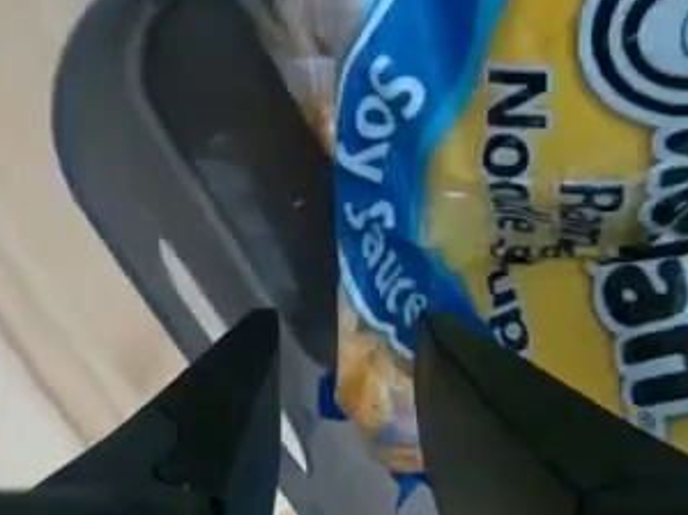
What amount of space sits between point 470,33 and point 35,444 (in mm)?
161

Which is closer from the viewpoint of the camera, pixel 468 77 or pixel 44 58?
pixel 468 77

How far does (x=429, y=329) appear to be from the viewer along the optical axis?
9.9cm

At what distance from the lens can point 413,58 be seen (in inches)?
4.37

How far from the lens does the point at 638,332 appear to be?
108 mm

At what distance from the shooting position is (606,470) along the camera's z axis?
64 mm

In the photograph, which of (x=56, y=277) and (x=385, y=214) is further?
(x=56, y=277)

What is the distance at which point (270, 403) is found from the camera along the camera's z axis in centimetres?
8.5

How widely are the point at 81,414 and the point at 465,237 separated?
127 millimetres

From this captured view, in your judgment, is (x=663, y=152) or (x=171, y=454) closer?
(x=171, y=454)

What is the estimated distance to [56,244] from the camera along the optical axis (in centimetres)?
18.1

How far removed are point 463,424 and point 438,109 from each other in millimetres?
51

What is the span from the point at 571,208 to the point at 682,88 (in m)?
0.023

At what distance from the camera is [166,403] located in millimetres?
73

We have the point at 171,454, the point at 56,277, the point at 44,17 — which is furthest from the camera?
the point at 56,277

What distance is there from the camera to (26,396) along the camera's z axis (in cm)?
19.3

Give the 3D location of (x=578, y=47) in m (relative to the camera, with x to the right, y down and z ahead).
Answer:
(0.032, -0.029, 0.103)

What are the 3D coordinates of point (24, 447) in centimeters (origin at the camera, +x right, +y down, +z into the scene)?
(-8.8, 5.2, 19.8)

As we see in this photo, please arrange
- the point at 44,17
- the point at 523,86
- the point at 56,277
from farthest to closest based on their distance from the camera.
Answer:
the point at 56,277
the point at 44,17
the point at 523,86

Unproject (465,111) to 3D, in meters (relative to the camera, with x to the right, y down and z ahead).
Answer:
(0.018, -0.022, 0.113)

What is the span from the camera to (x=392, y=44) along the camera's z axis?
0.111 metres

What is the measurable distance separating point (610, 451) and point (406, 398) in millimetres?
74
